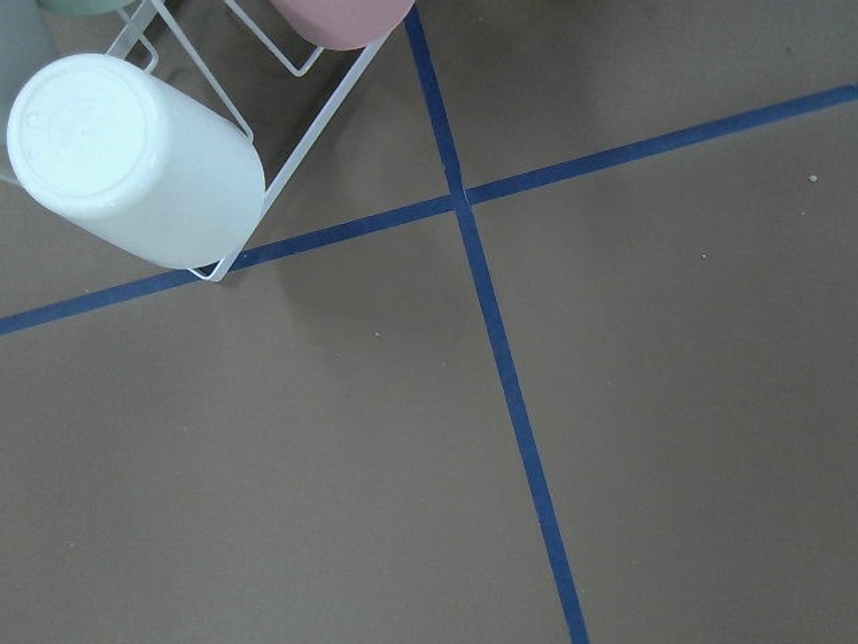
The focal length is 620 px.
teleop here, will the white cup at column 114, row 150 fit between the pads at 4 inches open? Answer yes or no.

yes

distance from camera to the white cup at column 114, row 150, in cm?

It's about 21.1 centimeters away.

